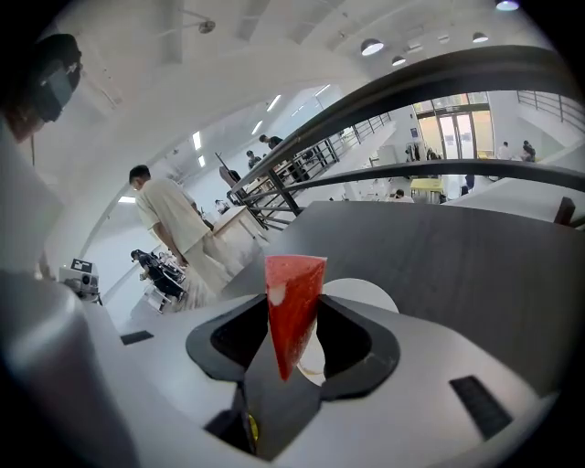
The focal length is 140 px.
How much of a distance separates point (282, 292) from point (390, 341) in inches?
2.72

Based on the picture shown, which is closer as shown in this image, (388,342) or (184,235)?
(388,342)

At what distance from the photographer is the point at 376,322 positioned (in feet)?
0.201

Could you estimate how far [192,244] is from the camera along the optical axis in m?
0.944

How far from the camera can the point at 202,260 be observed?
39.65 inches

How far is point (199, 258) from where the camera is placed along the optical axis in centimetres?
99.4

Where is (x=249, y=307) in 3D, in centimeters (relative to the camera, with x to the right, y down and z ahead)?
(-2.8, 4.9, 8.0)

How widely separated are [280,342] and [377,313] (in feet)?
0.233

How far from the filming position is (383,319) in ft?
0.206

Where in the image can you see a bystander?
(174, 219)

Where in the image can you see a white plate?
[366,293]

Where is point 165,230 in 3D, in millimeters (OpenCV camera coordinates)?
(-970, -5, 836)

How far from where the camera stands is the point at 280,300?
0.089 meters

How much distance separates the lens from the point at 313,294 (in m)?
0.097

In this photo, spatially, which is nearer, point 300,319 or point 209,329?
point 209,329

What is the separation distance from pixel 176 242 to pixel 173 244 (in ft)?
0.223

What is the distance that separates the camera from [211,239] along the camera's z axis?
1078 millimetres

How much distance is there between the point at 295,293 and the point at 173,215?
118.0 cm

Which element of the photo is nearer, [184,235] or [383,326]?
[383,326]
